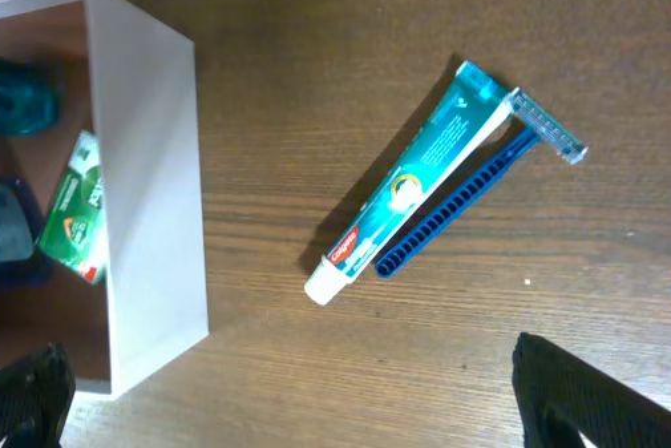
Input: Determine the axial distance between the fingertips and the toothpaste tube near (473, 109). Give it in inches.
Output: approximately 5.8 in
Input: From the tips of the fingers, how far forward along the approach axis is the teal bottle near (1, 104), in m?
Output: approximately 0.206 m
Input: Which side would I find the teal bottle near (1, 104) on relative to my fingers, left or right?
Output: left
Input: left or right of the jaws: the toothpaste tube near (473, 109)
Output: right
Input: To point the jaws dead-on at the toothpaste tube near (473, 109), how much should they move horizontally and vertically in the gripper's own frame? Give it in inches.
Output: right: 3.9 in; up: 1.0 in
